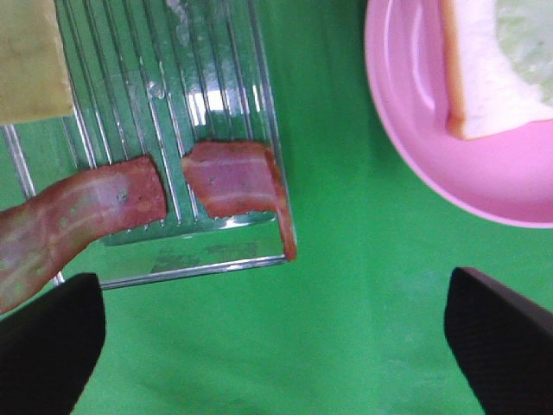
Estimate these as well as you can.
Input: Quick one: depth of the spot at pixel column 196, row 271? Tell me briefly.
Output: The depth is 22.9 cm.
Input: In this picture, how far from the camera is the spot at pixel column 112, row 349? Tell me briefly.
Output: Estimated at 29.9 cm.
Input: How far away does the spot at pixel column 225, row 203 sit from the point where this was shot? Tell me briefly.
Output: Approximately 26.7 cm.
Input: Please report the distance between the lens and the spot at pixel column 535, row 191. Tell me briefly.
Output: That's 25.6 cm.
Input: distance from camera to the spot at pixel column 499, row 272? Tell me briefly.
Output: 28.6 cm, roughly.
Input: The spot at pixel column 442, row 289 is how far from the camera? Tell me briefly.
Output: The spot at pixel column 442, row 289 sits about 28.8 cm away.
